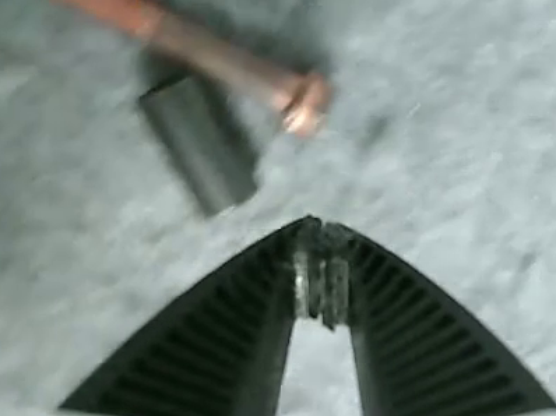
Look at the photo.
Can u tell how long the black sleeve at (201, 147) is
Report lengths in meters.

roughly 0.035 m

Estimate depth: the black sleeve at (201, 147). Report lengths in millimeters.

roughly 151 mm

